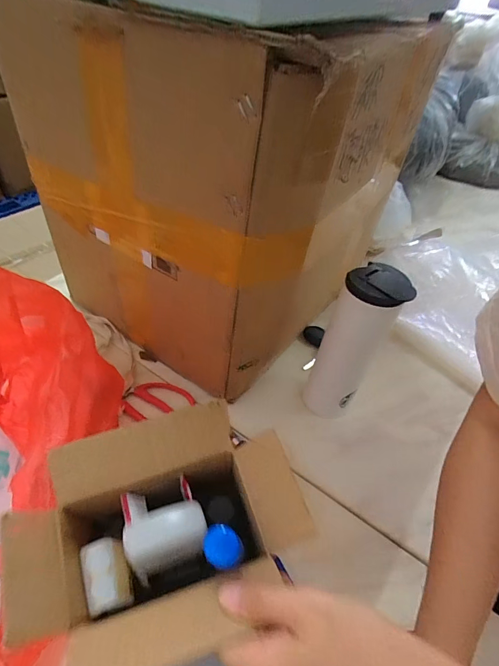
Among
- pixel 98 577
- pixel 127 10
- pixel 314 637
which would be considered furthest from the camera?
pixel 127 10

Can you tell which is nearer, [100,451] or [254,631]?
[254,631]

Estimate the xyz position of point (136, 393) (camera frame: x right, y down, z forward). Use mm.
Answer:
(-166, 91, 516)

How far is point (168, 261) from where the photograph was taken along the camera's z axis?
0.42m

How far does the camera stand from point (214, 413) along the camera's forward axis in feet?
0.98

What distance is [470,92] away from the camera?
4.656ft

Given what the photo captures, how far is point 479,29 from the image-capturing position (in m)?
1.49

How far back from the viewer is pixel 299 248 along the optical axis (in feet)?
1.27

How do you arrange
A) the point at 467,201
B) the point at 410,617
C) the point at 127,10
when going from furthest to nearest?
the point at 467,201
the point at 410,617
the point at 127,10

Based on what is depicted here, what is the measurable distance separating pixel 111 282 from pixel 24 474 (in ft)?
0.95

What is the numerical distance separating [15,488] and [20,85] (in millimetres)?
421

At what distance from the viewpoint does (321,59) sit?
9.78 inches

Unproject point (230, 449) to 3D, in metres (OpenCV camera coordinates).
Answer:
(-0.017, 0.099, 0.296)

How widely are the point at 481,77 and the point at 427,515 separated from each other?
1611mm

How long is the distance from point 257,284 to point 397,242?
2.209 feet

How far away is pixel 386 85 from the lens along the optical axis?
0.36 metres

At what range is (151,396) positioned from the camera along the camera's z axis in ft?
1.69

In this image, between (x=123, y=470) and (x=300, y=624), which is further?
(x=123, y=470)

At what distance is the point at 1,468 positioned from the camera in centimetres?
37.3

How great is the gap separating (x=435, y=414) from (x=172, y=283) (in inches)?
16.83

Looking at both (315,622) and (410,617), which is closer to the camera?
(315,622)

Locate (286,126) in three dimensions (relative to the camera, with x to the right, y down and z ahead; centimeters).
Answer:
(2.6, -15.3, 29.7)

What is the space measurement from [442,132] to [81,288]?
3.335ft
